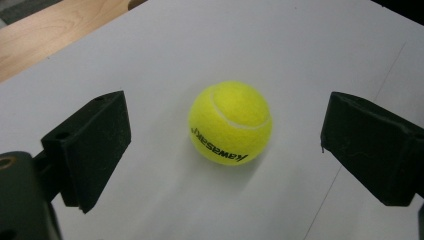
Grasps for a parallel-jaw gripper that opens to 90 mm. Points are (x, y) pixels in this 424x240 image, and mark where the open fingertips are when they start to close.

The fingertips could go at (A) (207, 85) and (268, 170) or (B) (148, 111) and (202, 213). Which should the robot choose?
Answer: A

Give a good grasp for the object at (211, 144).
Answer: [[177, 108], [278, 149]]

